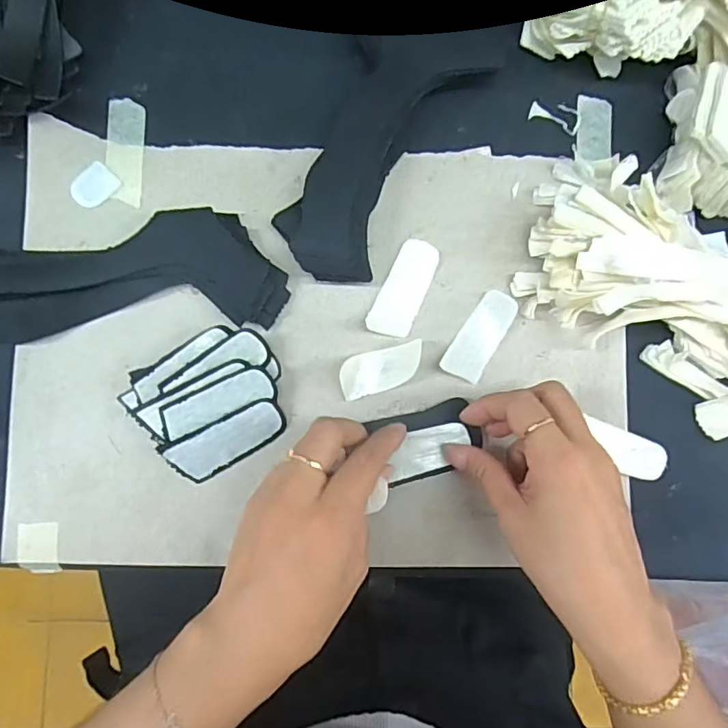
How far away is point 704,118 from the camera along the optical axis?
0.34m

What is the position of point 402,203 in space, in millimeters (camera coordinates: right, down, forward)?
(26, -107, 365)

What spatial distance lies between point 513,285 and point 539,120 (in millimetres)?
119

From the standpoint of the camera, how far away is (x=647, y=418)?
35.6cm

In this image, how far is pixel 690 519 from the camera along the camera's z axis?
353 millimetres

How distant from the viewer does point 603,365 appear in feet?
1.17

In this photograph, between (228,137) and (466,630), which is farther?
(466,630)

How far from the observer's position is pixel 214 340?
13.10 inches

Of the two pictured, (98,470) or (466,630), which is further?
(466,630)

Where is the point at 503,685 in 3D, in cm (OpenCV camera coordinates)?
(10.5, 24.2, 41.1)

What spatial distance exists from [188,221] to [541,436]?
0.801 feet

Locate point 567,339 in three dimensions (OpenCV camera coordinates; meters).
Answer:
(0.135, -0.016, 0.361)

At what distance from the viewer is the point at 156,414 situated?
32.8 cm

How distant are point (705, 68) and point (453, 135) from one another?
0.538ft

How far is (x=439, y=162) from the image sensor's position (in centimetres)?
36.8

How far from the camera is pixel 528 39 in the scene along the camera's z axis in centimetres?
37.4

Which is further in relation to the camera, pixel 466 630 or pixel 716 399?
pixel 466 630

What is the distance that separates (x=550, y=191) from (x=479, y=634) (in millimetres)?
333

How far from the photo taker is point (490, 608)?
1.440 ft
